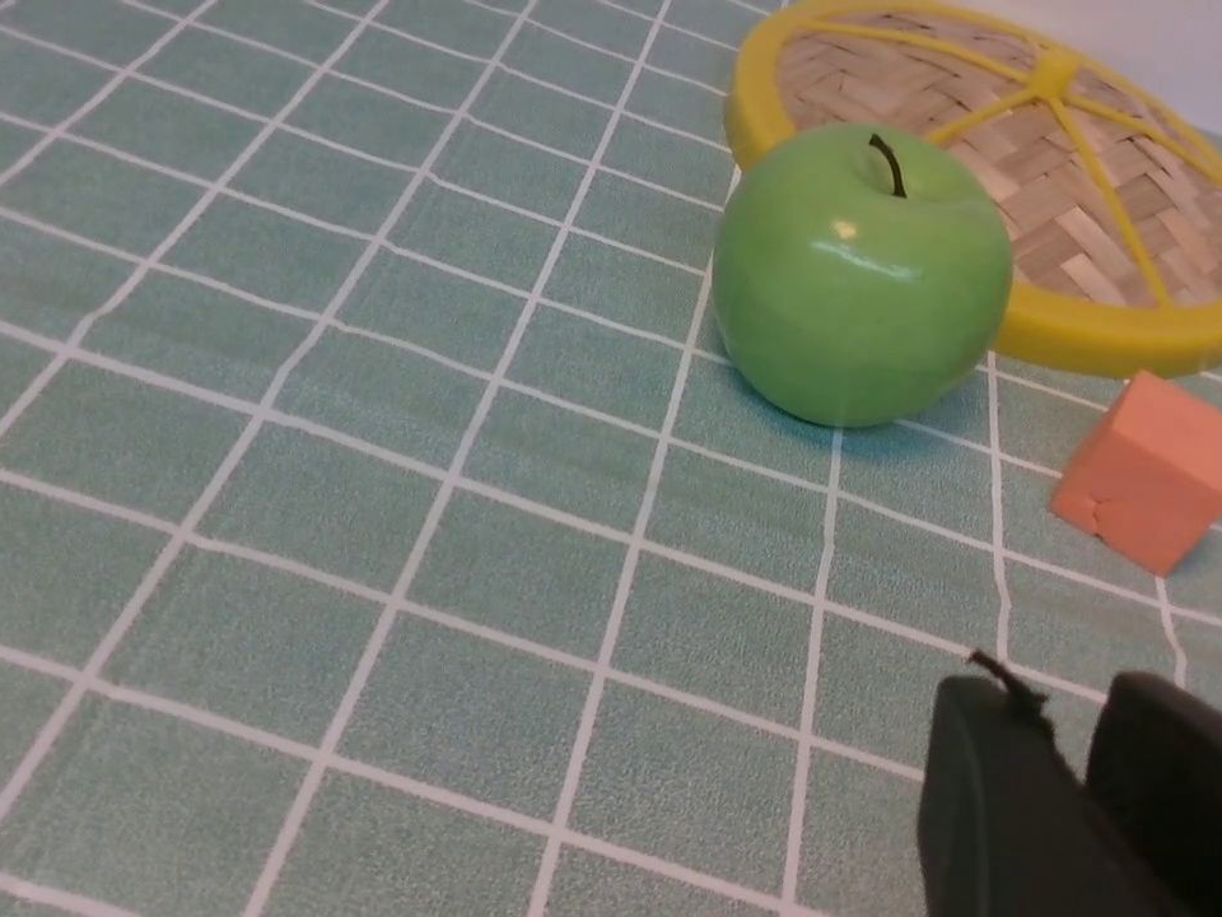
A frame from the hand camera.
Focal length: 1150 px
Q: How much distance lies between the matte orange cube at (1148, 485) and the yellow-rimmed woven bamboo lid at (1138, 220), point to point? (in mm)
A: About 139mm apart.
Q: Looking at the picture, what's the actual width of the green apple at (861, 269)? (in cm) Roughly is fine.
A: Maybe 8cm.
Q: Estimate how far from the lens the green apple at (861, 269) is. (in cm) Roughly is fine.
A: Close to 28cm.
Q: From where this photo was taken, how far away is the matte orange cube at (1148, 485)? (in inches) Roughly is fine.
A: Depth: 12in.
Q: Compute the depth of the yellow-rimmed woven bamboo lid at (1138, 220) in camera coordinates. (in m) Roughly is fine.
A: 0.40m, roughly.
